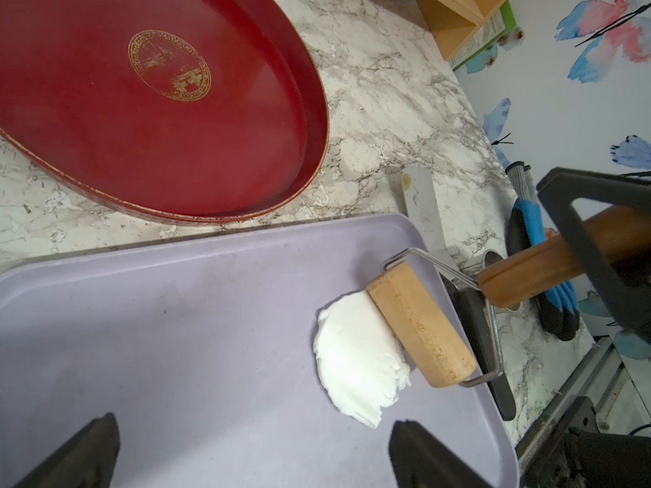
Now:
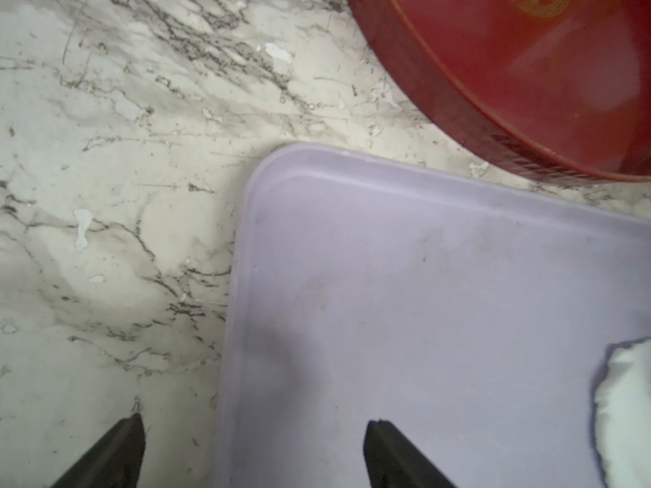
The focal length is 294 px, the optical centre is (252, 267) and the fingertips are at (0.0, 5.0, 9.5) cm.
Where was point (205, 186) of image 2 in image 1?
out of view
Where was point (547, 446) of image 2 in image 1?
[287, 402]
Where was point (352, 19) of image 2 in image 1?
[8, 144]
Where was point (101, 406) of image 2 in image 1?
out of view
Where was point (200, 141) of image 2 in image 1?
out of view
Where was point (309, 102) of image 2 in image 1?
out of view
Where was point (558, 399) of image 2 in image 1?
[287, 366]
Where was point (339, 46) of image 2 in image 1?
out of view
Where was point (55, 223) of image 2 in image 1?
out of view
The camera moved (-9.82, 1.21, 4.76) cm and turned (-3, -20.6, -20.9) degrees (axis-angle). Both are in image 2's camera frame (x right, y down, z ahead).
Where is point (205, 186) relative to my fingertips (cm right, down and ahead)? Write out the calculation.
Same point in image 1: out of view, so can't triangulate
Estimated depth ≈ 13.2 cm
Right of the camera ≈ -2.1 cm
Down from the camera ≈ -3.4 cm
Offset = (right, down, depth) − fingertips = (-2.1, -3.4, 13.2) − (0.0, 5.0, 9.5) = (-2.1, -8.4, 3.7) cm
Between the fingers? no
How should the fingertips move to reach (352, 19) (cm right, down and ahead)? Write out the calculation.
Same point in image 1: (8, 144)
Lens distortion: small
With the camera's turn undone = (8, 144) rotated by (3, 20.6, 20.9) degrees = (194, 97)
Parallax in x = 194 − 352 = -158 px
Pixels from centre = 194 − 252 = -58 px
Depth = (focal length × move right − pixels from centre × move ahead) / parallax = (294 × (-9.82) − (-58) × 4.76) / (-158) = (-2887.08 − (-276.08)) / (-158) = -2611 / (-158) = 16.5 cm
Right of the camera ≈ 5.6 cm
Down from the camera ≈ -13.1 cm
Offset = (right, down, depth) − fingertips = (5.6, -13.1, 16.5) − (0.0, 5.0, 9.5) = (5.6, -18.1, 7.0) cm
Between the fingers? no
